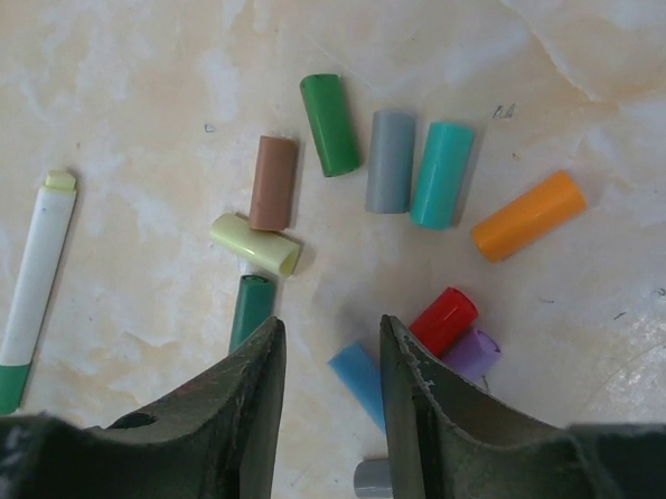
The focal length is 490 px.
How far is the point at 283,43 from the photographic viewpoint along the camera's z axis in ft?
0.528

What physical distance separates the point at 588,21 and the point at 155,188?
6.05 inches

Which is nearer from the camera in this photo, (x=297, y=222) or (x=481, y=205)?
(x=481, y=205)

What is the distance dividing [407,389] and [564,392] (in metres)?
0.078

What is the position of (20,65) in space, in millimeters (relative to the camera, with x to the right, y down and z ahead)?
(-130, -77, 205)

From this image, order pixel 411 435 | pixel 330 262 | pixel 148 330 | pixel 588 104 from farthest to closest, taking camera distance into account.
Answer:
pixel 148 330 > pixel 330 262 > pixel 588 104 > pixel 411 435

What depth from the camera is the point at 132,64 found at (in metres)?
0.184

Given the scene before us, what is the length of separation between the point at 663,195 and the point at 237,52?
0.138m

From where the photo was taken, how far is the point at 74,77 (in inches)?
7.70

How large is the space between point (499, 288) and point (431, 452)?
8.8 centimetres

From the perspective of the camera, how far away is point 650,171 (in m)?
0.127

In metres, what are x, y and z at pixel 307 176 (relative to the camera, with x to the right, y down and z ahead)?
(-0.008, -0.024, 0.163)

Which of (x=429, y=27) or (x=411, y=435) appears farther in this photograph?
(x=429, y=27)

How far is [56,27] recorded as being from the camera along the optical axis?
196 millimetres

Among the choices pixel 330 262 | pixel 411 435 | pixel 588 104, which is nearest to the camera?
pixel 411 435

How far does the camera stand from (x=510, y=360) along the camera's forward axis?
0.146 meters

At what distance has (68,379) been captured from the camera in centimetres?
21.9

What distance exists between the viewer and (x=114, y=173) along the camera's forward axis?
0.194 meters

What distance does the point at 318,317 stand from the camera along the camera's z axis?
169mm

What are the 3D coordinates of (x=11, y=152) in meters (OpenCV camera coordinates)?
(-0.140, -0.042, 0.214)

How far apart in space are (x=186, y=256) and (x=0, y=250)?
10.4 centimetres

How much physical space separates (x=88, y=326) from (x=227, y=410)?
0.158m

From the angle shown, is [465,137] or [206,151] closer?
[465,137]
